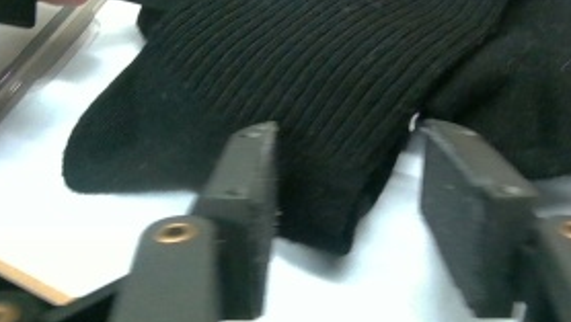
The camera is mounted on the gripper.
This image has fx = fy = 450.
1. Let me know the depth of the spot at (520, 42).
~97 millimeters
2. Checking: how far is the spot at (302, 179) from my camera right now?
~94 millimeters
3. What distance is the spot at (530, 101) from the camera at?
~91 millimeters
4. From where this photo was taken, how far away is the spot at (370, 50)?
~102 millimeters
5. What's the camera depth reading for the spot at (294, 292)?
~107 millimeters
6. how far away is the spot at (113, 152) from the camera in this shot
~123 millimeters
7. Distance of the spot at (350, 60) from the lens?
~106 millimeters
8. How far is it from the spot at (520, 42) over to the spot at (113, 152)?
~105 millimeters
